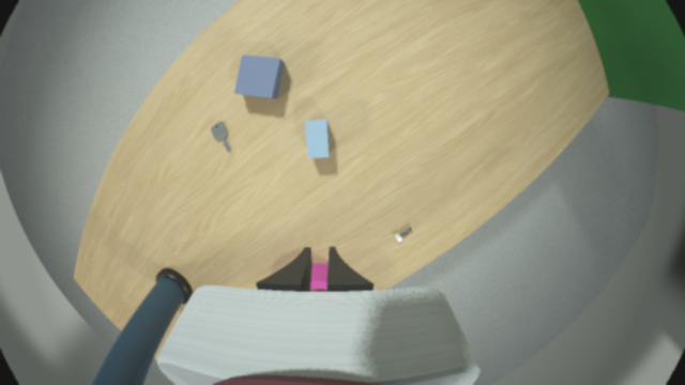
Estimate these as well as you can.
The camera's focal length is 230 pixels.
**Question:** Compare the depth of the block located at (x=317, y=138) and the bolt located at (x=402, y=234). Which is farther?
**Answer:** bolt

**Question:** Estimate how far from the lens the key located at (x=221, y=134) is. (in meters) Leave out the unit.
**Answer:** 0.30

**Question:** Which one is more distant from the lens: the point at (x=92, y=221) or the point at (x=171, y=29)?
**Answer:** point at (x=171, y=29)

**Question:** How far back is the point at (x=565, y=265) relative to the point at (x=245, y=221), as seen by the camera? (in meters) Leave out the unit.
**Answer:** 1.12

